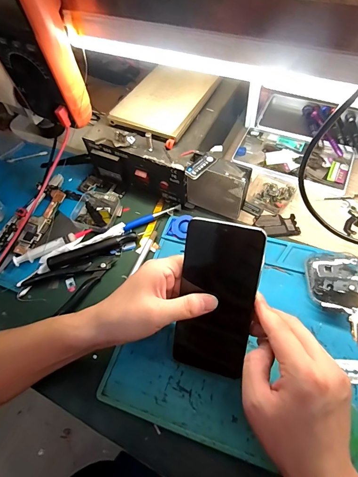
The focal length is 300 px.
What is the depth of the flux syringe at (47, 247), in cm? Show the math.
Edge pixels: (13, 263), (90, 229)
Physical size ~ 11.8 cm
Size in the image = sqrt((90 - 13)**2 + (263 - 229)**2) = 84 px
Depth = focal length * physical size / size in the image = 300 * 11.8 / 84 = 42.1 cm
